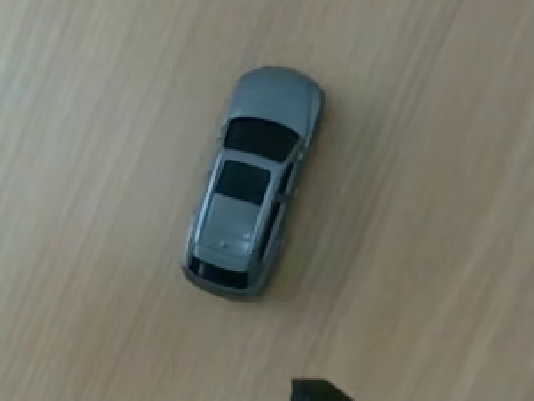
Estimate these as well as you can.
Tell me how far into the scene the grey car @ (251,181) sits, measured from the camera. Answer in cm.
Depth: 18.6 centimetres.
will need to grip the grey car @ (251,181), how wide is it
Answer in cm.
roughly 2.3 centimetres
What does the grey car @ (251,181) measure lengthwise? Answer in cm.
Around 6.6 centimetres, longest side.
